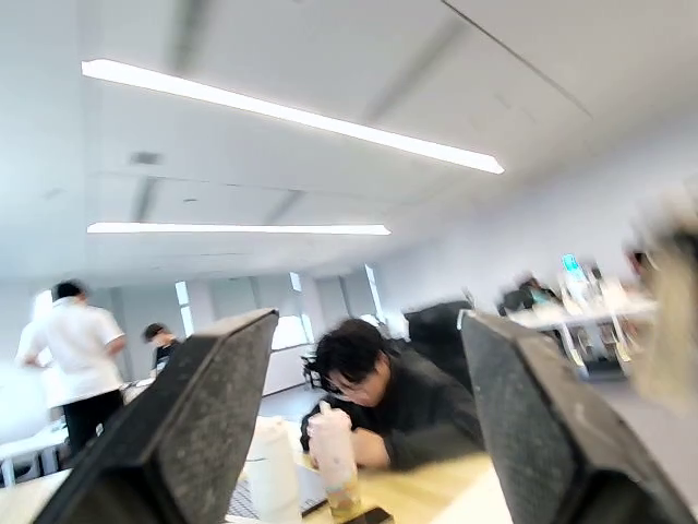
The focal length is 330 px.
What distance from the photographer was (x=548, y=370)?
0.206 ft

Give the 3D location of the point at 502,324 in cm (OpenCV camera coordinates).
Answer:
(3.5, 0.9, 8.0)

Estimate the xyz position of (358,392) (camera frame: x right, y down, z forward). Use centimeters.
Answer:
(0.0, 28.7, 89.6)

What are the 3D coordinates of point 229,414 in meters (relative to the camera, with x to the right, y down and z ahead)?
(-0.027, 0.027, 0.070)

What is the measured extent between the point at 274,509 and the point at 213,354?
0.61 m

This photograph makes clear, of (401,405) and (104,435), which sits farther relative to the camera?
(401,405)

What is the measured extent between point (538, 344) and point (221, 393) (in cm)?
6.6

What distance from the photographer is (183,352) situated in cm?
6.7

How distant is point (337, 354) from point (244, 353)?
0.85 meters

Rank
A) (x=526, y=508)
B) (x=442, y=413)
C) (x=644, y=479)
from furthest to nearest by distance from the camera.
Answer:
(x=442, y=413) → (x=526, y=508) → (x=644, y=479)

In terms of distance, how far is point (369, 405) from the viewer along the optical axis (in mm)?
920

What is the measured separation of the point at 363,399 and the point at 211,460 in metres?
0.88

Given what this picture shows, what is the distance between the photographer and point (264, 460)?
56.8cm

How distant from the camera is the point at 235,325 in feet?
0.25

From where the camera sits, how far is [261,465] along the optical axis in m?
0.56

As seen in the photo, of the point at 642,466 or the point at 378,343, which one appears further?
the point at 378,343

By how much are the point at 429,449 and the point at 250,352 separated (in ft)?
2.56

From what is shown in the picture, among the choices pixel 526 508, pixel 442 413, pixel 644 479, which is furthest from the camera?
pixel 442 413

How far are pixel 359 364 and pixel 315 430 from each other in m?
0.26

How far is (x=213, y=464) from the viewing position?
65mm

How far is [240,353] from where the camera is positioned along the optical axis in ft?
0.25

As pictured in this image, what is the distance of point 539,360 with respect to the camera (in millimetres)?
65

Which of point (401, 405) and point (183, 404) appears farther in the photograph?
point (401, 405)
